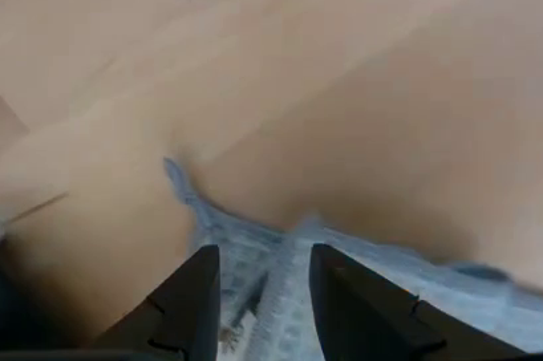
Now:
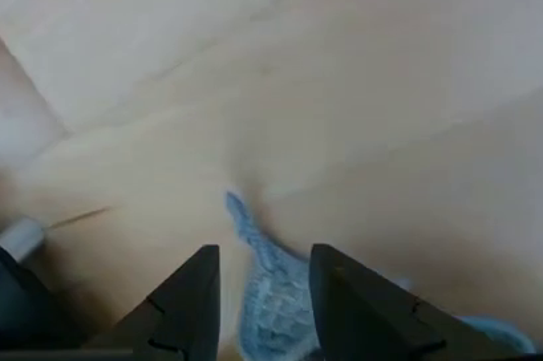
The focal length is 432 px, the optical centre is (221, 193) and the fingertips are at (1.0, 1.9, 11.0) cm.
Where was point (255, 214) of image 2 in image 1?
[190, 178]
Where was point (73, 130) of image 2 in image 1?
[30, 127]
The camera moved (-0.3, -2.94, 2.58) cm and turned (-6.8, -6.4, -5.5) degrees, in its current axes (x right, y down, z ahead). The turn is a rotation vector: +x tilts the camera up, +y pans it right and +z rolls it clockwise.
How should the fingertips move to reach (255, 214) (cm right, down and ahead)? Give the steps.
Match in image 1: (190, 178)
Lens distortion: small
Without the rotation = (190, 178) rotated by (6.8, 6.4, 5.5) degrees = (242, 126)
Parallax in y = 126 − 214 = -88 px
Pixels from centre = 126 − 193 = -67 px
Depth = (focal length × move down − pixels from centre × move ahead) / parallax = (432 × (-2.94) − (-67) × 2.58) / (-88) = (-1270.08 − (-172.86)) / (-88) = -1097.22 / (-88) = 12.5 cm
Right of the camera = (x − centre x) × depth / focal length = (255 − 221) × 12.5 / 432 = 1.0 cm
Down from the camera = (y − centre y) × depth / focal length = (214 − 193) × 12.5 / 432 = 0.6 cm
From the fingertips = (right, down, depth) − fingertips = (1.0, 0.6, 12.5) − (1.0, 1.9, 11.0) = (0.0, -1.3, 1.5) cm
Between the fingers? no
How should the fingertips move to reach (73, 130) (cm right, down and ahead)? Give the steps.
Match in image 1: (30, 127)
Lens distortion: small
Without the rotation = (30, 127) rotated by (6.8, 6.4, 5.5) degrees = (90, 62)
Parallax in y = 62 − 130 = -68 px
Pixels from centre = 62 − 193 = -131 px
Depth = (focal length × move down − pixels from centre × move ahead) / parallax = (432 × (-2.94) − (-131) × 2.58) / (-68) = (-1270.08 − (-337.98)) / (-68) = -932.1 / (-68) = 13.7 cm
Right of the camera = (x − centre x) × depth / focal length = (73 − 221) × 13.7 / 432 = -4.7 cm
Down from the camera = (y − centre y) × depth / focal length = (130 − 193) × 13.7 / 432 = -2.0 cm
From the fingertips = (right, down, depth) − fingertips = (-4.7, -2.0, 13.7) − (1.0, 1.9, 11.0) = (-5.7, -3.9, 2.7) cm
Between the fingers? no
